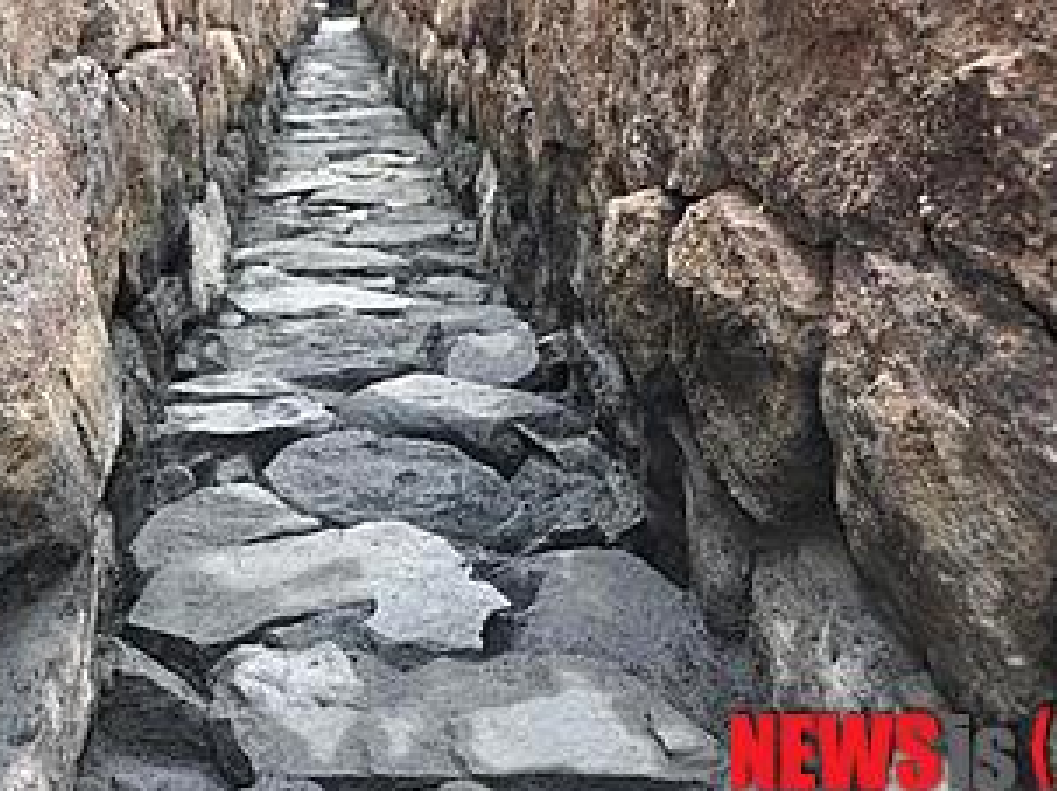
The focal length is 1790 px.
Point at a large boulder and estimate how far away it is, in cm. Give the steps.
Location: (33, 337)
Edge pixels: (12, 89), (50, 561)
Size in pixels = sqrt((50 - 12)^2 + (561 - 89)^2) = 474 px
Physical size: about 41.0 cm
Distance = focal length * physical size / size in pixels = 1790 * 41.0 / 474 = 154.8 cm
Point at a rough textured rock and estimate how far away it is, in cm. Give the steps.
Location: (453, 719)
Edge pixels: (218, 705), (712, 740)
Size in pixels = sqrt((712 - 218)^2 + (740 - 705)^2) = 495 px
Physical size: about 48.3 cm
Distance = focal length * physical size / size in pixels = 1790 * 48.3 / 495 = 174.7 cm
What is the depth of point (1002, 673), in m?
1.262
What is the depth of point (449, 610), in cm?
194.3
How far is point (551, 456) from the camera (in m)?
2.354
